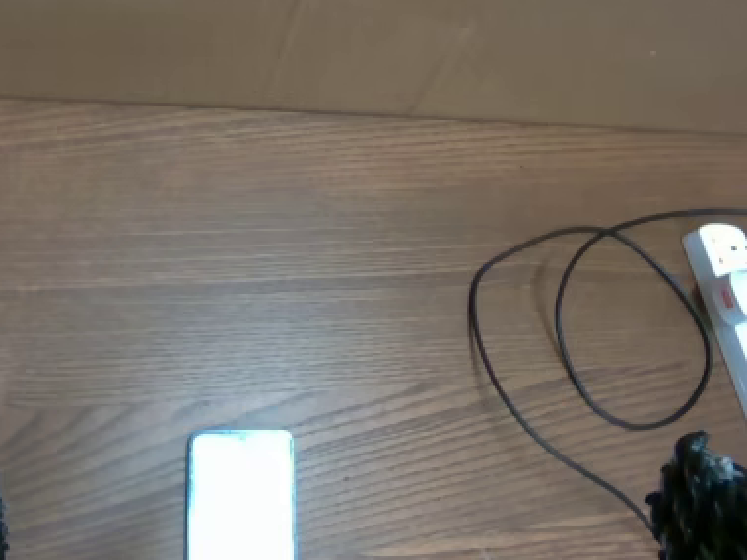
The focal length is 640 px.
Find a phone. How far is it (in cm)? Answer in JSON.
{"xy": [241, 472], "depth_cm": 46.0}
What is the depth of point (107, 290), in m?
0.489
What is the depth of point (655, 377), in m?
0.596
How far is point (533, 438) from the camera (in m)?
0.540
